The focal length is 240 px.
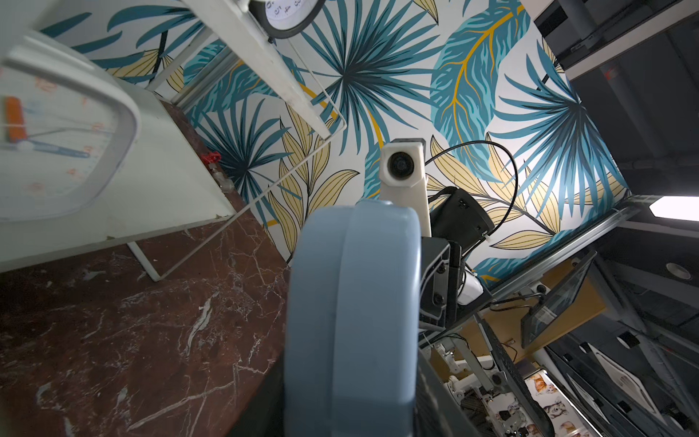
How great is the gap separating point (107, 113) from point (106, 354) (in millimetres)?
271

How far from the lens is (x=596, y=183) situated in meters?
0.701

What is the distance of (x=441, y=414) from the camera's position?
6.4 centimetres

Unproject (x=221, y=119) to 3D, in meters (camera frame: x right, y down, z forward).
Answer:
(-0.408, -0.294, 0.781)

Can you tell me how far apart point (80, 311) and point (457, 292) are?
15.80 inches

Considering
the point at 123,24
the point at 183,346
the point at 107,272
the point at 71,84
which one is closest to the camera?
the point at 71,84

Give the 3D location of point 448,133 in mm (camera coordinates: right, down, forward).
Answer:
(291, -229, 713)

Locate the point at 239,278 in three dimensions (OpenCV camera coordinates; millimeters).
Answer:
(-241, 124, 536)

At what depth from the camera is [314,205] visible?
784mm

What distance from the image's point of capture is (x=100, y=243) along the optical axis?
0.581 ft

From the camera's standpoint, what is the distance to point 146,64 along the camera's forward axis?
0.616 meters

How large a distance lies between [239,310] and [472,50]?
0.850 metres

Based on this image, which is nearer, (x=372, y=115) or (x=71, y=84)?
(x=71, y=84)

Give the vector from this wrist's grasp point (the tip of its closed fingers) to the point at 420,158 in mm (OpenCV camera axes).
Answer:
(56, -94, 98)

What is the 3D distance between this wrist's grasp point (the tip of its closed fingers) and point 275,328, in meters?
0.512

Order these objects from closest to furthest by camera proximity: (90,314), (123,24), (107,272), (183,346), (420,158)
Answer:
(420,158) < (90,314) < (107,272) < (183,346) < (123,24)

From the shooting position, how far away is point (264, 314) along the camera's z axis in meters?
0.540

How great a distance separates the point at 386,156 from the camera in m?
0.200

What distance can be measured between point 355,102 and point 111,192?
2.115ft

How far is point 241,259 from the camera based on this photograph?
1.914 feet

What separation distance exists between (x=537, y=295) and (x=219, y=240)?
2.864ft

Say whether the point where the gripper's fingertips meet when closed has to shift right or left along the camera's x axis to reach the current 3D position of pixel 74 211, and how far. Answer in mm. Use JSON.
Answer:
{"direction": "left", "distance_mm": 176}

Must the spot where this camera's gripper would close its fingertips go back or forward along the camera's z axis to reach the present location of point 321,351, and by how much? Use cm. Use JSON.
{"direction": "back", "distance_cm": 2.3}

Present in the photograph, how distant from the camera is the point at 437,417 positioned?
6.6 cm

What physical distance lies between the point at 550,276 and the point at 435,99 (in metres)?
0.602

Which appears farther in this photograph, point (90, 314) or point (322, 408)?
point (90, 314)
